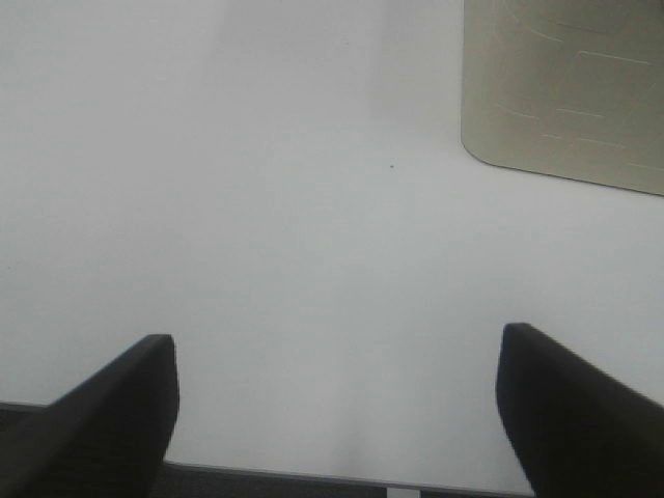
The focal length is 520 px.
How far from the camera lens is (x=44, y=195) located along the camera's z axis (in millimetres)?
389

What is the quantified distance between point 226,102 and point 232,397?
0.848 ft

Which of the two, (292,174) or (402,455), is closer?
(402,455)

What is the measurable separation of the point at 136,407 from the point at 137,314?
26.7 centimetres

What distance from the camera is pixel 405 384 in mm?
339

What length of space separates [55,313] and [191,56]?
0.871ft

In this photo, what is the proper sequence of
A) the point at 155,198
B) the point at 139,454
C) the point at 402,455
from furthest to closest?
the point at 155,198 → the point at 402,455 → the point at 139,454

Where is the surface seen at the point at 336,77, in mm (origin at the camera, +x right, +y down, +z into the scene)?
(4, -146, 492)

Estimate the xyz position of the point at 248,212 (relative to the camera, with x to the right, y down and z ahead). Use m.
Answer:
(-0.065, -0.015, 0.400)

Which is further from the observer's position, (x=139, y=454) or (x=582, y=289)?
(x=582, y=289)

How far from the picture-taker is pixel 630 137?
0.395 metres

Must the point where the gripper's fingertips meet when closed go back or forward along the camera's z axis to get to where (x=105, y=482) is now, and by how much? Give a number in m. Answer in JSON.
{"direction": "back", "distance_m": 0.035}

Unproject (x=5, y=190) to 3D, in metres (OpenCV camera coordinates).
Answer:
(-0.241, -0.030, 0.388)

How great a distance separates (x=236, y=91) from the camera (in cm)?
46.8

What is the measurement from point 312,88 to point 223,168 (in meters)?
0.123

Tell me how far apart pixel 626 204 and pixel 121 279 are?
0.405 metres

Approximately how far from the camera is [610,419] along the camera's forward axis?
0.078m

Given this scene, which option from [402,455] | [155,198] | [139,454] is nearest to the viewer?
[139,454]

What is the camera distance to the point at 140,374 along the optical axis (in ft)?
0.324

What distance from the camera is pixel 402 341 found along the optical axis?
13.96 inches

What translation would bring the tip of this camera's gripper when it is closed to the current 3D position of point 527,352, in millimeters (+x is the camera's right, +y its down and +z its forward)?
(39, -7, -16)

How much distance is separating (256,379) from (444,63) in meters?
0.359

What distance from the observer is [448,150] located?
45.5 centimetres

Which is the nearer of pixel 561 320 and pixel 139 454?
pixel 139 454

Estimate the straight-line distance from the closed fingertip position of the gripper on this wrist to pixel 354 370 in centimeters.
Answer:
22.8

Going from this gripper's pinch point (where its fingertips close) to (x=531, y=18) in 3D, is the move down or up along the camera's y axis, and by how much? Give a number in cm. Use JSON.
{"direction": "up", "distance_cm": 16.7}

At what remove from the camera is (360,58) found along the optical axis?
0.510 metres
